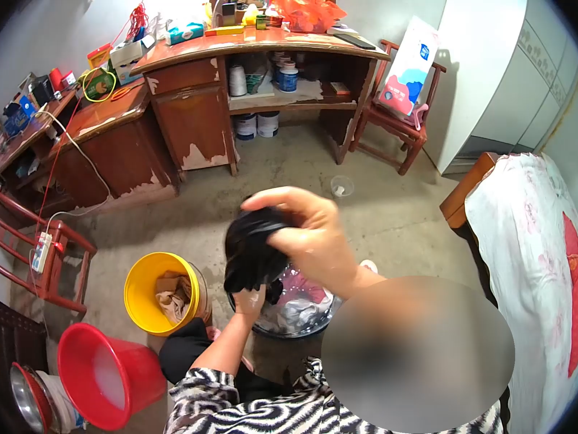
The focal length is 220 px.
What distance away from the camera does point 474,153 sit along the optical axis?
972 mm

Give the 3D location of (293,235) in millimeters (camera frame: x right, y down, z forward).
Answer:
(4, 16, 200)

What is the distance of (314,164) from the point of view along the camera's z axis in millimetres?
1218

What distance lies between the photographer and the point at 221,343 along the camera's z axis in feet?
1.128

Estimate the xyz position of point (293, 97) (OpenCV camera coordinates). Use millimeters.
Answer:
(20, -498, 831)

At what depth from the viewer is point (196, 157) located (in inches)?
36.29

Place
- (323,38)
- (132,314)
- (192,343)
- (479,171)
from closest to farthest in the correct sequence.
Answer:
(192,343), (132,314), (323,38), (479,171)

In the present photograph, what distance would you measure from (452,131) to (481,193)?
51.8 centimetres

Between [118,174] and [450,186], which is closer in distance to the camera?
[118,174]

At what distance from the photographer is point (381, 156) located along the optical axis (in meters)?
1.264

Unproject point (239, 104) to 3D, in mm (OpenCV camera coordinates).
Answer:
(-195, -451, 796)

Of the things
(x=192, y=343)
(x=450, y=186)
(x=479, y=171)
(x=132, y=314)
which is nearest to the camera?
(x=192, y=343)

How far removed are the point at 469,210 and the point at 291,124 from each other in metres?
1.184

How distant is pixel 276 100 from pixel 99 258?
1.178 metres

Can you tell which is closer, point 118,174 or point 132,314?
point 132,314

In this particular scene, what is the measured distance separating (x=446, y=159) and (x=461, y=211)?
1.413ft

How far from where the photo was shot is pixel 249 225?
214 mm

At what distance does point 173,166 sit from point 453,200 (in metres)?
1.461

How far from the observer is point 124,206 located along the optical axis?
938 millimetres

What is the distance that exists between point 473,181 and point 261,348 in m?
1.288

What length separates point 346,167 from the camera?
119.2 centimetres

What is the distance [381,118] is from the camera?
1.022m

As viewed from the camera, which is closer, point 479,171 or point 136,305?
point 136,305
